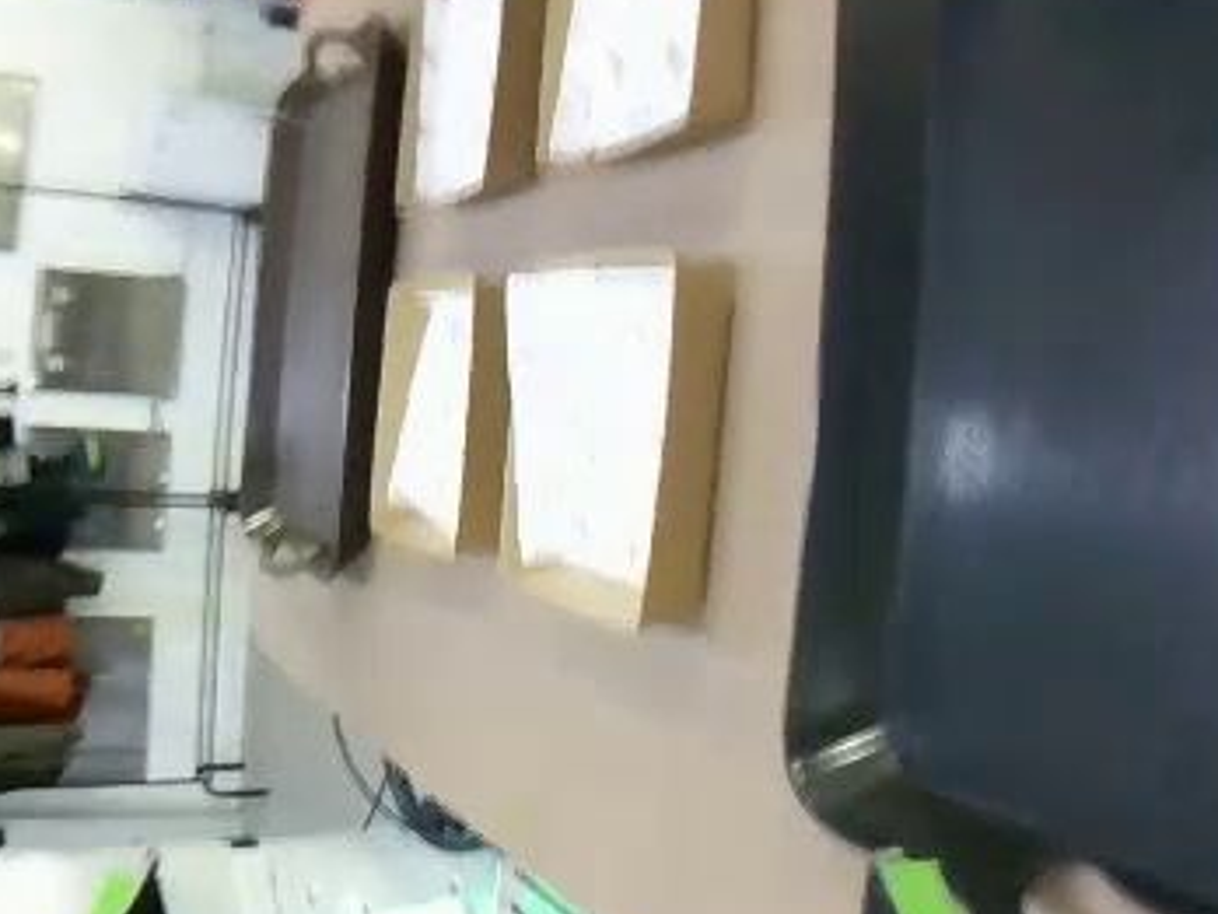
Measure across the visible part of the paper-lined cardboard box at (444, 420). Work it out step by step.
True span ~ 15.1 cm
Endpoints: (433, 555), (456, 279)
Apparent span = sqrt((456 - 433)**2 + (555 - 279)**2) = 277 px
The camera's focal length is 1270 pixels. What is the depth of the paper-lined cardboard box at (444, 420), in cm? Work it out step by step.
Distance = focal length * true span / apparent span = 1270 * 15.1 / 277 = 69.2 cm
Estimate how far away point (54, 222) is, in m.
3.839
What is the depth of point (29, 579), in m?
3.839
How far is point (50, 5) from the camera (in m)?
3.704
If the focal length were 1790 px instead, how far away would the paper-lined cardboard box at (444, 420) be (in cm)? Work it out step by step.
Distance = focal length * true span / apparent span = 1790 * 15.1 / 277 = 97.6 cm
